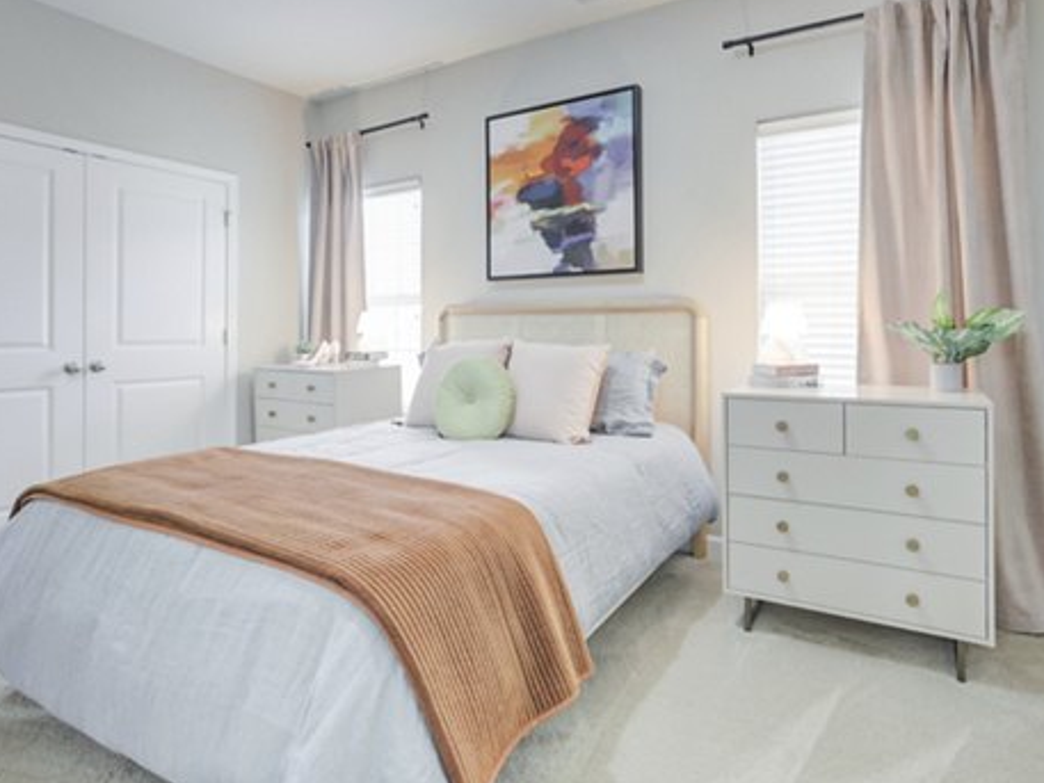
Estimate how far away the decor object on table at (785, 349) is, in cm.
244.5
